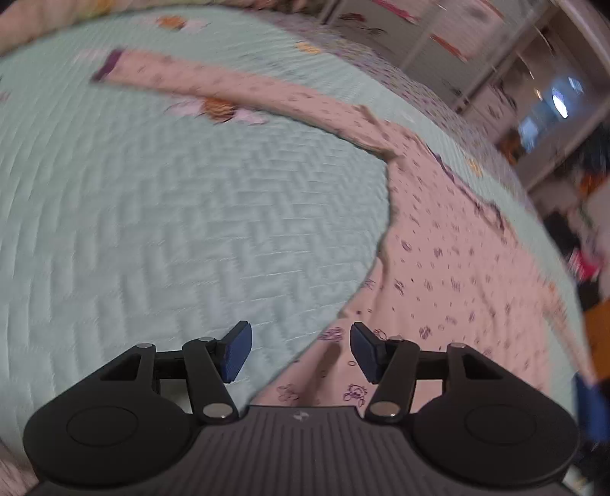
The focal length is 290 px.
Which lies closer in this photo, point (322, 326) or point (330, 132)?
point (322, 326)

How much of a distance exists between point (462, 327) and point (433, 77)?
2298mm

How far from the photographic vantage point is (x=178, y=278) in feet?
0.504

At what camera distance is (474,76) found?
158.1 cm

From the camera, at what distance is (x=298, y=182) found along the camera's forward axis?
251 mm

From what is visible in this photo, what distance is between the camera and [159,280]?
0.147 m

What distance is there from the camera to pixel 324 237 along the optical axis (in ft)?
0.737

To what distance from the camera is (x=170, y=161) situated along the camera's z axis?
0.199m

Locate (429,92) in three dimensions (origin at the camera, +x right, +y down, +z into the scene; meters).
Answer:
(0.639, -0.821, 1.116)

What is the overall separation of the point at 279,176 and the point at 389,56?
2223 millimetres

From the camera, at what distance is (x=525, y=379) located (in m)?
0.245

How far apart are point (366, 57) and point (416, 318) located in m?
1.161

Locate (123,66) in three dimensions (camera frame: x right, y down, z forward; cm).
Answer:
(-22.3, -24.4, 24.3)

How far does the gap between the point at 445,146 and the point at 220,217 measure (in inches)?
25.97

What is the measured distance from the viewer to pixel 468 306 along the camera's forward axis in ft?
0.850

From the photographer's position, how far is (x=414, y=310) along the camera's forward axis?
219 millimetres

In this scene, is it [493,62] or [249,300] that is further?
[493,62]

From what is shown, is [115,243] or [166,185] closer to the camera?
[115,243]

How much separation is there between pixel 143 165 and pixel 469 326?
1.070 feet

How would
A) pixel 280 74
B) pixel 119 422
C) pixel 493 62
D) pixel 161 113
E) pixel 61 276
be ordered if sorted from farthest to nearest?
pixel 493 62 → pixel 280 74 → pixel 161 113 → pixel 61 276 → pixel 119 422

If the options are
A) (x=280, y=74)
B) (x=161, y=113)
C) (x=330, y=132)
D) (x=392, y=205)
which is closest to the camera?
(x=161, y=113)

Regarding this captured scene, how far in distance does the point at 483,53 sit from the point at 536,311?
2.232 metres

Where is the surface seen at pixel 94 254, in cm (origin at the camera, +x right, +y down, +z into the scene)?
(-12.1, -0.3, 13.5)
